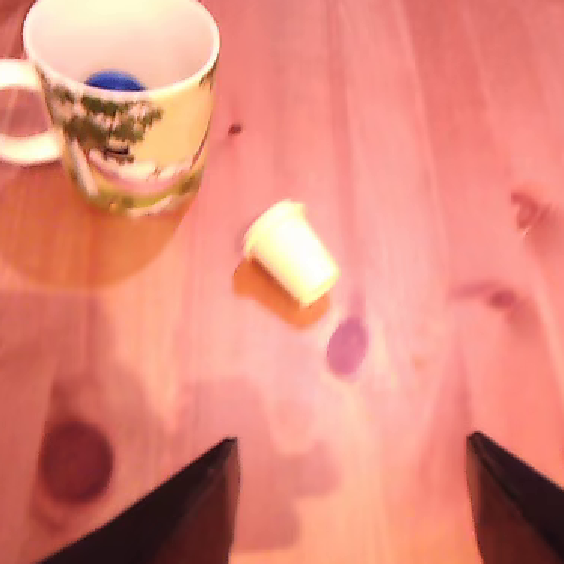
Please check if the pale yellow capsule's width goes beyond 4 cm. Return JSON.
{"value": false}

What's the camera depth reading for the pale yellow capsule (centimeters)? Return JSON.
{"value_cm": 32.1}

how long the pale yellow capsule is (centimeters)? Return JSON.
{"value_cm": 4.8}

